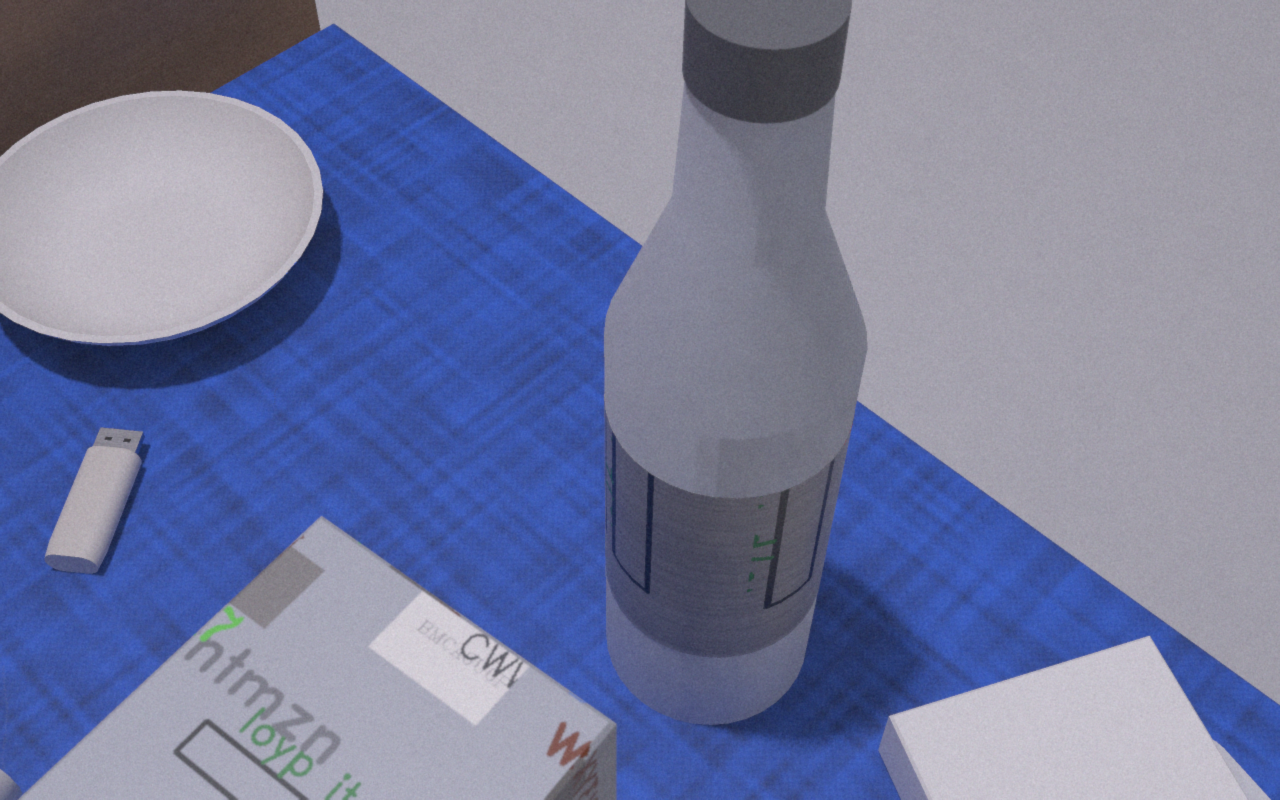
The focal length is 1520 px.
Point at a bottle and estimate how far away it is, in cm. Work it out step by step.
Pixel: (732, 374)
Endpoints: (604, 362), (864, 362)
Size in pixels = 864 - 604 = 260 px
Real size: about 5.8 cm
Depth = focal length * real size / size in pixels = 1520 * 5.8 / 260 = 33.9 cm
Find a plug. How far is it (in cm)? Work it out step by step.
Pixel: (95, 502)
Endpoints: (71, 489), (123, 509)
Size in pixels = sqrt((123 - 71)^2 + (509 - 489)^2) = 56 px
Real size: about 1.8 cm
Depth = focal length * real size / size in pixels = 1520 * 1.8 / 56 = 48.9 cm
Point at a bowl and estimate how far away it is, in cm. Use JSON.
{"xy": [151, 216], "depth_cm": 55.4}
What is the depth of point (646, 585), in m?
0.390
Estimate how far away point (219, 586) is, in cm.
46.4
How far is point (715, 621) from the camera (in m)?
0.391
